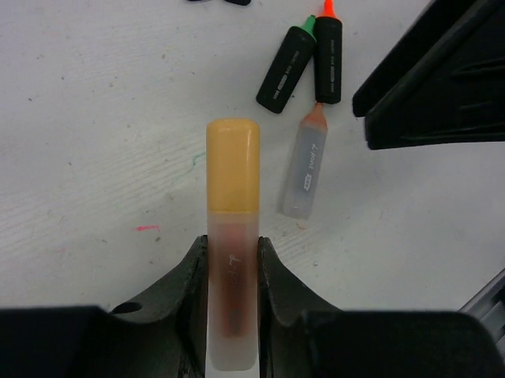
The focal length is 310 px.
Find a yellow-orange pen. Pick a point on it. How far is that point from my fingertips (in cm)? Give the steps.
Where the fingertips would meet: pixel (240, 242), depth: about 14.8 cm
Yellow-orange pen: pixel (232, 138), depth: about 13.0 cm
Ahead = object depth - fingertip depth = 13.0 - 14.8 = -1.8 cm
Right of the fingertips: about -0.2 cm
Down from the fingertips: about -4.7 cm
Distance = sqrt(ahead^2 + right^2 + down^2) = sqrt((-1.8)^2 + (-0.2)^2 + (-4.7)^2) = 5.0 cm
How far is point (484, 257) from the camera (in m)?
0.316
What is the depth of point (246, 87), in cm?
24.7
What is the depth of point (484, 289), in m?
0.311
